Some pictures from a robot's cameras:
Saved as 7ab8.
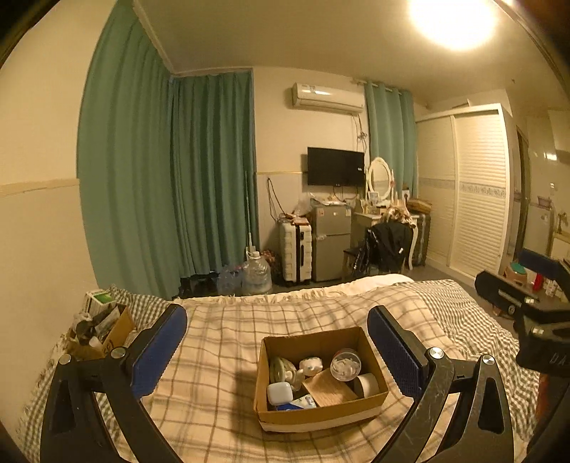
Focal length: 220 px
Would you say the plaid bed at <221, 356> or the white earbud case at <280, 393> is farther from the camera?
The plaid bed is farther.

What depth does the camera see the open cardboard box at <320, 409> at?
About 0.26m.

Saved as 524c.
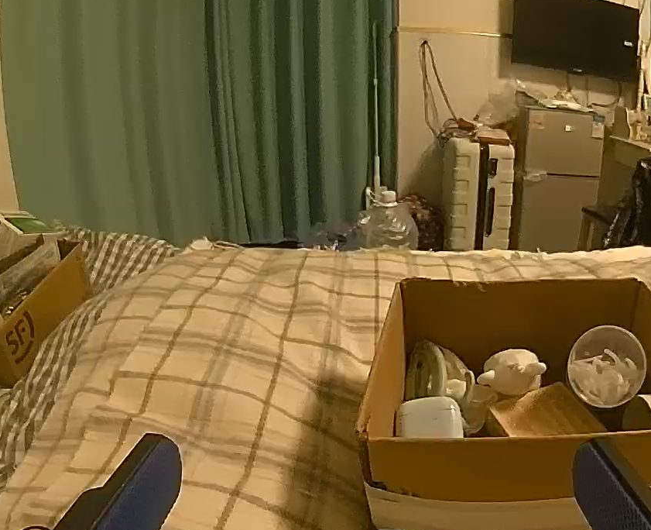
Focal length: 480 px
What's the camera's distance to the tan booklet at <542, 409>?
0.33m from the camera.

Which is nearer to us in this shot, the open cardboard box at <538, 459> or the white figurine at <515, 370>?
Closer: the open cardboard box

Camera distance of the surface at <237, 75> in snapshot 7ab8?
About 2.01m.

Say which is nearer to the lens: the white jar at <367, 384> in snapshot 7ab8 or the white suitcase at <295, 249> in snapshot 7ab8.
It looks like the white jar is nearer.

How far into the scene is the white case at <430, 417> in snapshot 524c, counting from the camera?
The depth is 0.32m.

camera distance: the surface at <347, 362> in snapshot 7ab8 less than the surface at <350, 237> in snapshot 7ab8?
Yes.

